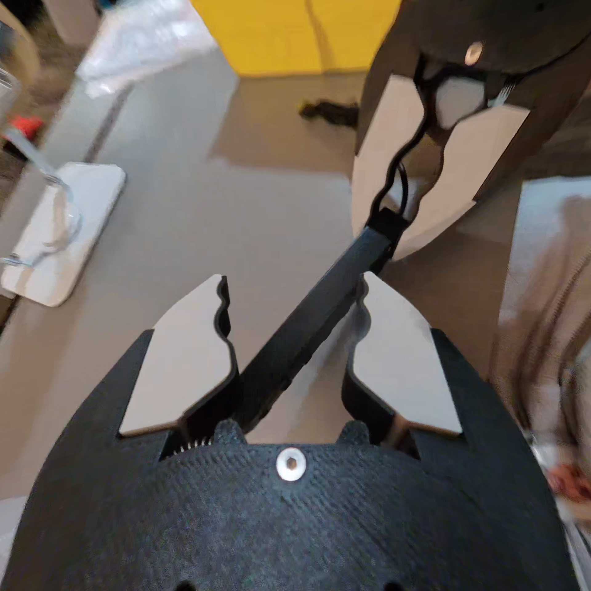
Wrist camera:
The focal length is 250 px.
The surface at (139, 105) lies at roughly 16.2in from the camera.
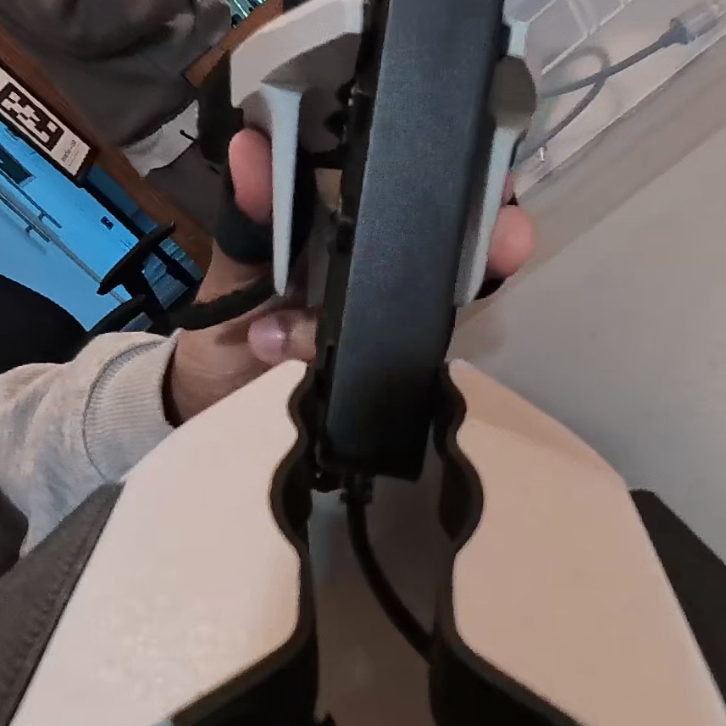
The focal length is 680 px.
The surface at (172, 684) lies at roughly 2.6in from the camera.
